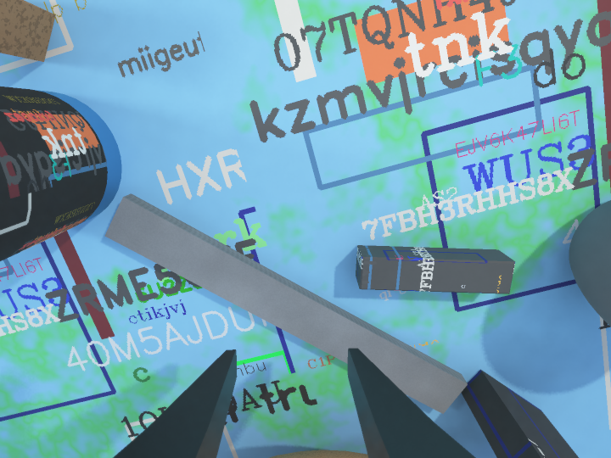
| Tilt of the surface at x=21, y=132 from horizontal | 90° |
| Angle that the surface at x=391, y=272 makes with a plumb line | 90° |
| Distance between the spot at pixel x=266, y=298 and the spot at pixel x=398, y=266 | 7.0 cm |
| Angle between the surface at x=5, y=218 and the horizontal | 90° |
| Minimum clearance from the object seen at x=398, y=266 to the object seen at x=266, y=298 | 2.1 cm |
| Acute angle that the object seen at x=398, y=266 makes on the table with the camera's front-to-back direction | 90° |
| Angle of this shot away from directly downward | 16° |
